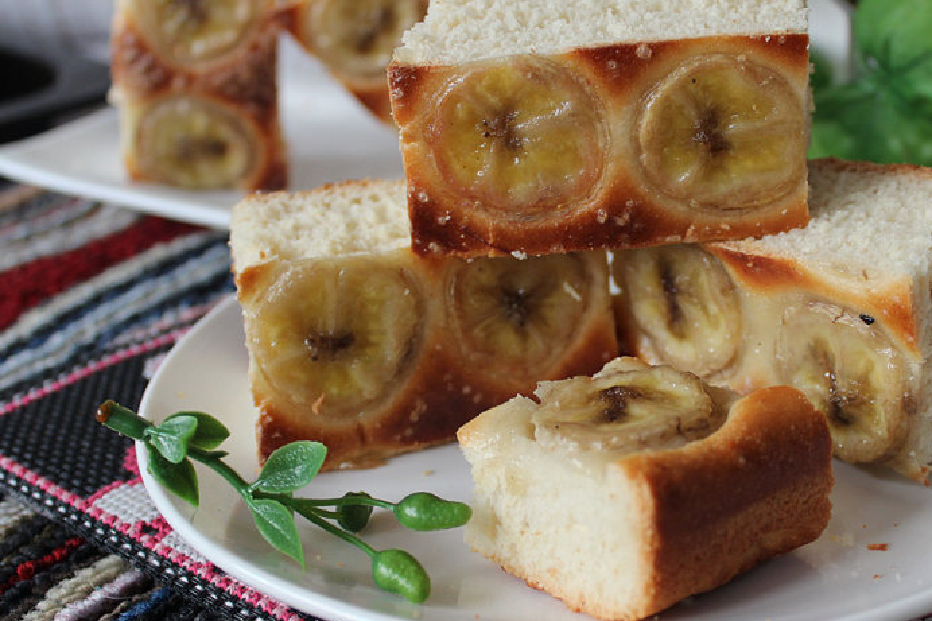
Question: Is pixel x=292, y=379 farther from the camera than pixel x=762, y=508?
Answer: Yes.

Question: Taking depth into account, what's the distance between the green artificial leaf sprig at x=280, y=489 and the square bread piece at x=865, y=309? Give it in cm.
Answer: 9.6cm.

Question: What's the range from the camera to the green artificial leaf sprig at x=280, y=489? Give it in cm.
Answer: 25.4cm.

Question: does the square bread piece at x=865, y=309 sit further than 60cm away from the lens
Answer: No.

